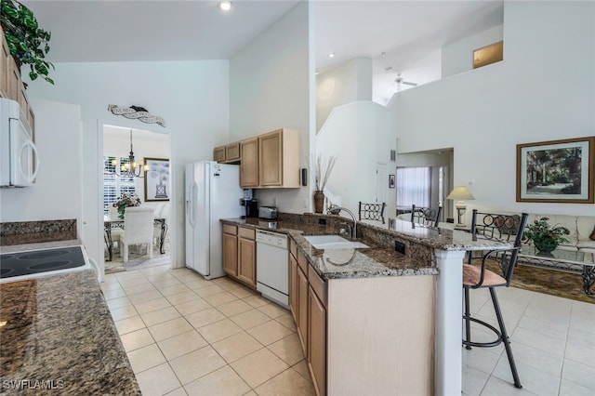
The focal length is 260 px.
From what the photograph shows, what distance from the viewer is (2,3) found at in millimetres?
1625

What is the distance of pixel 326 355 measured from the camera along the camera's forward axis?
55.3 inches

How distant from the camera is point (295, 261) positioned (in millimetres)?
2451

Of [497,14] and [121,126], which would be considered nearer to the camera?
[121,126]

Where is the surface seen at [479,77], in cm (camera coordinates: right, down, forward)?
(379, -251, 550)

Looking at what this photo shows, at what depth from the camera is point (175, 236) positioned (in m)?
4.54

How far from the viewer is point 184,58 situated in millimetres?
4434

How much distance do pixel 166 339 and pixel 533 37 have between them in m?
7.24

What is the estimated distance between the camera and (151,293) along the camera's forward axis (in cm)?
344

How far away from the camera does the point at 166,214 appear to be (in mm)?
6219

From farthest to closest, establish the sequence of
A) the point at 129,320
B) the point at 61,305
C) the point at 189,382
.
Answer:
the point at 129,320, the point at 189,382, the point at 61,305

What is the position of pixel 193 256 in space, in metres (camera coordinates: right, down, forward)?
(-1.66, 0.93, 4.24)

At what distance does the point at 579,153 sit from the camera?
438cm

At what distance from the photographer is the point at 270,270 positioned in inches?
124

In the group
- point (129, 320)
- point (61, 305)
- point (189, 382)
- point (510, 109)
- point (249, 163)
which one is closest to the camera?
point (61, 305)

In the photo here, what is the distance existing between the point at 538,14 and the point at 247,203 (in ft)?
20.0

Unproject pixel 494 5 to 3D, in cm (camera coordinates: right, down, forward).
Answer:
(385, -378, 517)

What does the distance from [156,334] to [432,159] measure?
7.57 metres

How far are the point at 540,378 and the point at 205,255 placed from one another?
376 cm

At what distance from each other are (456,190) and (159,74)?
608 centimetres

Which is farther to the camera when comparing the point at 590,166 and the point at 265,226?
the point at 590,166

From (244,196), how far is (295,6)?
2.85 meters
